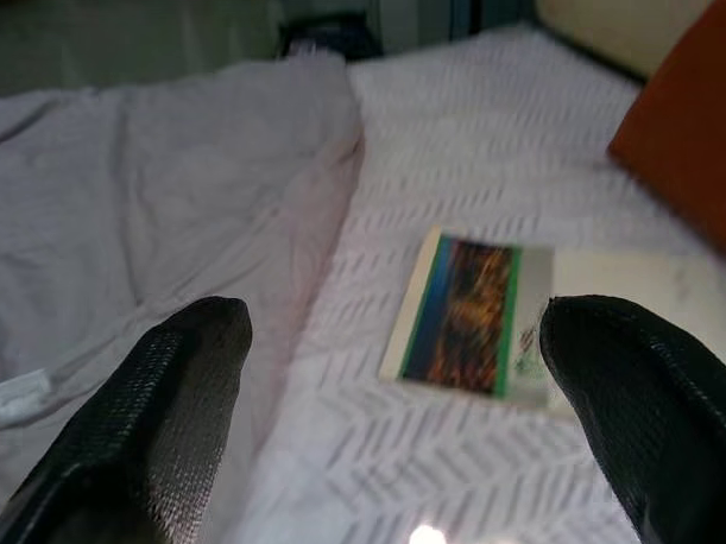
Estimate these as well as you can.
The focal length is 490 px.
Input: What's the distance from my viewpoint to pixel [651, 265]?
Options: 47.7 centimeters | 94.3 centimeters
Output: 47.7 centimeters
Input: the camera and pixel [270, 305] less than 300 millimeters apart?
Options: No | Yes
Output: No
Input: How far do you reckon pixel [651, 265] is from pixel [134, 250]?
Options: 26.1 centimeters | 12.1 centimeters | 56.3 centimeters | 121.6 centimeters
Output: 56.3 centimeters
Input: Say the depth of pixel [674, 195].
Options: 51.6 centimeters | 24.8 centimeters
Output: 51.6 centimeters
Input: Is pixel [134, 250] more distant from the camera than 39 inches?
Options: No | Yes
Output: No
